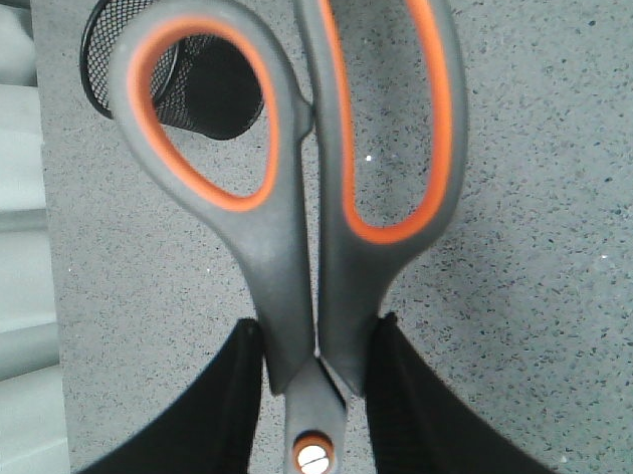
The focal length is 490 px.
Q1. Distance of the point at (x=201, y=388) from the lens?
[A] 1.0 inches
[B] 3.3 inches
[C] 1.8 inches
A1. [B]

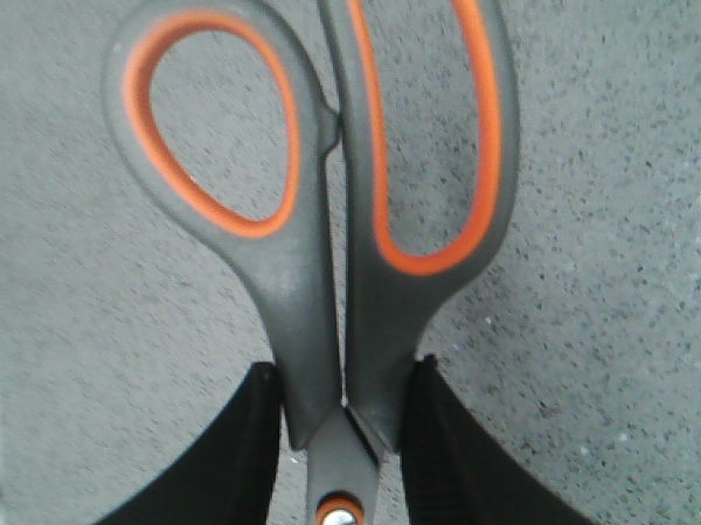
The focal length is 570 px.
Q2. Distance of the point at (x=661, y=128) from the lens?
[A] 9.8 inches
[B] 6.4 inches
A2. [A]

